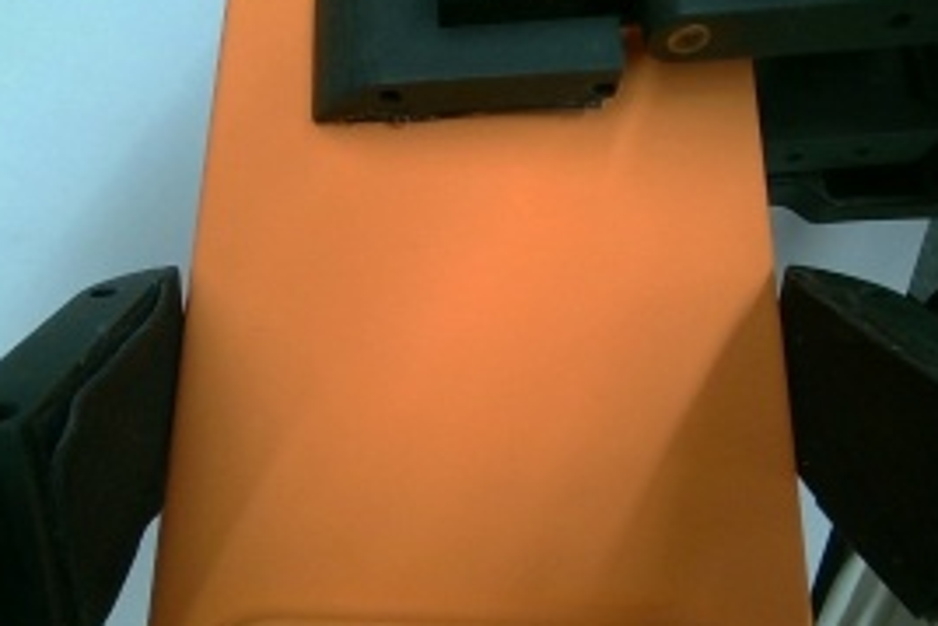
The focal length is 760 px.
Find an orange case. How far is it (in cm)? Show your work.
Position in the image: (484, 519)
Opposite edges: (190, 311), (775, 311)
Span in the image = 775 - 190 = 585 px
Actual span ≈ 7.0 cm
Depth = focal length × actual span / span in the image = 760 × 7.0 / 585 = 9.1 cm
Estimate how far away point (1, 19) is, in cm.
20.5
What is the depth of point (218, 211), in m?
0.093
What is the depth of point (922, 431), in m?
0.071
